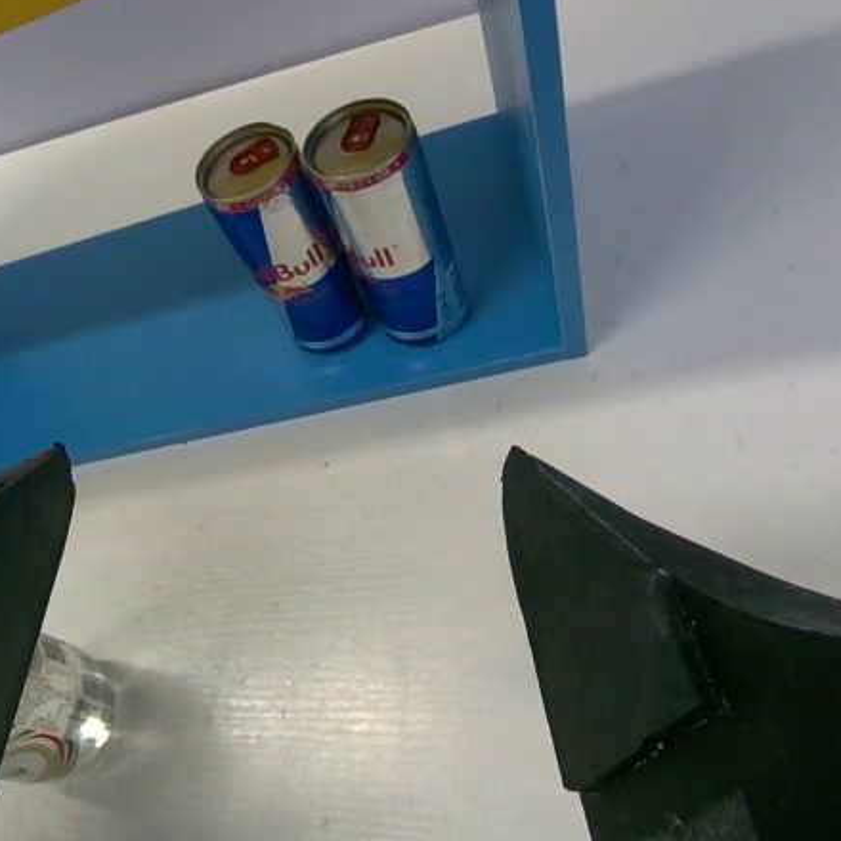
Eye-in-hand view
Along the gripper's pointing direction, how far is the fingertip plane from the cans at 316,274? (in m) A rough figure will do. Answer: ~0.21 meters
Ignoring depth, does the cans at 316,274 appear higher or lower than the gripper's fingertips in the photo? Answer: higher
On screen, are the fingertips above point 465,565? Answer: yes
